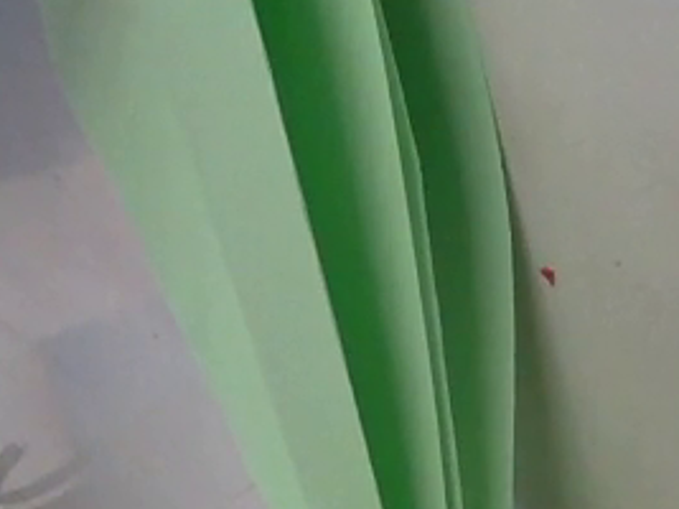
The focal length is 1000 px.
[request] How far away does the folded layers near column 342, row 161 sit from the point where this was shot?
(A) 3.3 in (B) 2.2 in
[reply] (A) 3.3 in
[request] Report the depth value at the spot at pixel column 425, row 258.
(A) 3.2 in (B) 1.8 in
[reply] (A) 3.2 in
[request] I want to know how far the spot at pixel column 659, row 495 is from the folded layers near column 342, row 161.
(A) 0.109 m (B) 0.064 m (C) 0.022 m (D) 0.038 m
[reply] (D) 0.038 m
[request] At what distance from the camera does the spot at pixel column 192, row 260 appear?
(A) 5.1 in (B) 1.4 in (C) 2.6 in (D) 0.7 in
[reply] (A) 5.1 in
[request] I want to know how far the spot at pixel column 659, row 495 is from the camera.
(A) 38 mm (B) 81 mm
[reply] (B) 81 mm
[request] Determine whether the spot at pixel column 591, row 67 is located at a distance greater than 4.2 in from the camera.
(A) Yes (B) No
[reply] (B) No
